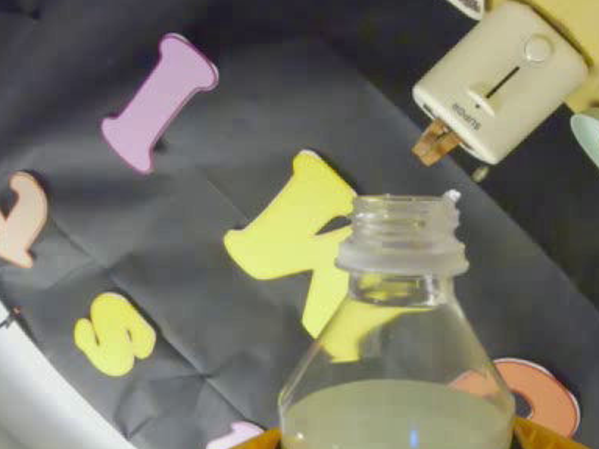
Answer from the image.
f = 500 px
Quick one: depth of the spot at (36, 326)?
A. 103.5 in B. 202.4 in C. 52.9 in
C.

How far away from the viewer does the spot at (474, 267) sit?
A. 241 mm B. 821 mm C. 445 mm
B.

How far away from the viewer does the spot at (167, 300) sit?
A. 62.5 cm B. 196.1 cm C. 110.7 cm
C.

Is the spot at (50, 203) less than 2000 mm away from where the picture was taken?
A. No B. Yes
B.

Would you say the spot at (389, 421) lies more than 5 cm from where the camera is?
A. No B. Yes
B.

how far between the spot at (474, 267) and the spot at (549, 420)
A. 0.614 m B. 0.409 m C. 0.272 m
B.

